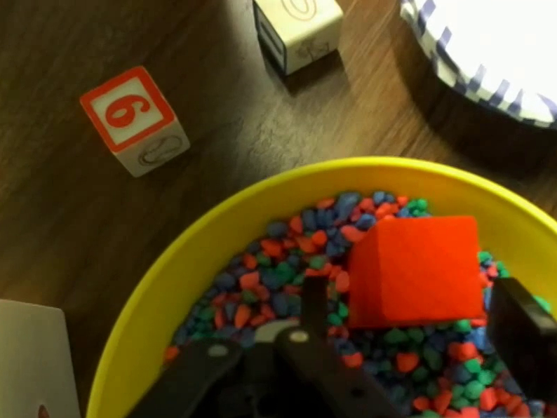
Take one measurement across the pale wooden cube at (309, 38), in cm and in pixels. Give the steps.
Real size ≈ 3.9 cm
Opposite edges: (257, 38), (338, 38)
Size in the image = 338 - 257 = 81 px
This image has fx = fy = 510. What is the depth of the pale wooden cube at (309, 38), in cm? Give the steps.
Distance = focal length × real size / size in the image = 510 × 3.9 / 81 = 24.6 cm
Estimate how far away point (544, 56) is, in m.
0.251
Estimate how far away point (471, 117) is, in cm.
25.2
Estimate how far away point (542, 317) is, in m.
0.137
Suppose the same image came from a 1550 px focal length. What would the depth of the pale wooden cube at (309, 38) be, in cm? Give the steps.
Distance = focal length × real size / size in the image = 1550 × 3.9 / 81 = 74.6 cm
